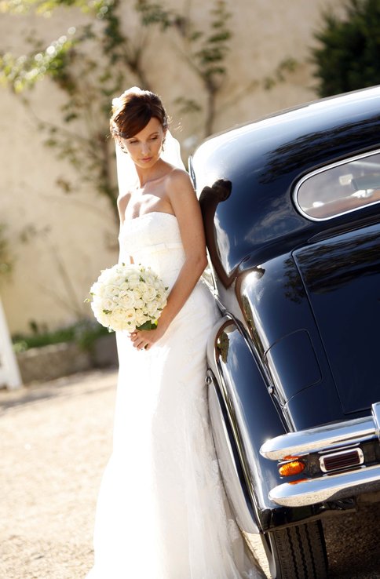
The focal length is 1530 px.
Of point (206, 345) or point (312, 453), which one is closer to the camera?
point (312, 453)

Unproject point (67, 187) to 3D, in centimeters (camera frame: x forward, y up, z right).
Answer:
(2175, 144, -174)

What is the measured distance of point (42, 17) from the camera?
70.5 ft

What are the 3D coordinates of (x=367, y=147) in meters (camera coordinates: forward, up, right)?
(6.16, 0.57, 0.71)

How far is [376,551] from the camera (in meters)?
6.38

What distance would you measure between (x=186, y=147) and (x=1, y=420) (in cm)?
748

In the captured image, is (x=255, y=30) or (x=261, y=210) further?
(x=255, y=30)

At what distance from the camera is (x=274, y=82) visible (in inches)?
853

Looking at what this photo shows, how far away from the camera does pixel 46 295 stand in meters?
21.8

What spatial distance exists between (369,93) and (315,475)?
257cm

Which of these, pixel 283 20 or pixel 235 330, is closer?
pixel 235 330

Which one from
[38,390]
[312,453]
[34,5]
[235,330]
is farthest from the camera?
[34,5]

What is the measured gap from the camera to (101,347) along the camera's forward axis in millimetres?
19455

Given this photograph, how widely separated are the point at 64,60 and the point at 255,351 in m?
16.3

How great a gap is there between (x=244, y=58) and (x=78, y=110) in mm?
2488

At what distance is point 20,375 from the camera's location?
62.9 feet

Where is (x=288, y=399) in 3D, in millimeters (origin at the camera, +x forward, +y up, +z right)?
(5169, -372, 332)

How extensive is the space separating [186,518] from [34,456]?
6.01 meters

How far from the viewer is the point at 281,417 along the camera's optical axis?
5.26m

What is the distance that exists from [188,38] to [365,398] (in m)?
17.2

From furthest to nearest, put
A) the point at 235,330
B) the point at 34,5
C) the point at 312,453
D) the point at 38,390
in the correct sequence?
the point at 34,5
the point at 38,390
the point at 235,330
the point at 312,453

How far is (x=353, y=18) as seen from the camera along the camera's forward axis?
57.4ft

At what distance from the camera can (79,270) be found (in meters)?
21.8
